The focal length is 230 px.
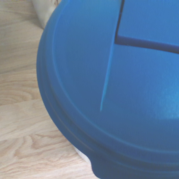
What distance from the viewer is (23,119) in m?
0.32

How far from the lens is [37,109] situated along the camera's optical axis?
32.7 centimetres

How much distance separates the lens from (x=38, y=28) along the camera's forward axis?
14.70 inches

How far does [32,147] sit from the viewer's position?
30.8 centimetres

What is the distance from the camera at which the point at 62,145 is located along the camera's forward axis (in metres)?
0.31

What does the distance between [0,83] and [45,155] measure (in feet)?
0.42

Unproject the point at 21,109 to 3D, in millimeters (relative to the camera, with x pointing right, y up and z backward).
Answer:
(-98, -29, -325)

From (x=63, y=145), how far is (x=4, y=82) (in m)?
0.13

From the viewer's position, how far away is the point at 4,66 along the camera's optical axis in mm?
347

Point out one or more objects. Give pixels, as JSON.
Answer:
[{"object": "blue lid", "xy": [131, 93]}]

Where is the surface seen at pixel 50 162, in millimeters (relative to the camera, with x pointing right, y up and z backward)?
(-53, -98, -303)

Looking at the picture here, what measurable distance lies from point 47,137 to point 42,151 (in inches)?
0.79

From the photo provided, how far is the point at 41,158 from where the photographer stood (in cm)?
30.5

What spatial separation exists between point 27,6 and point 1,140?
0.745ft

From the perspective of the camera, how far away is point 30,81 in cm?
34.1
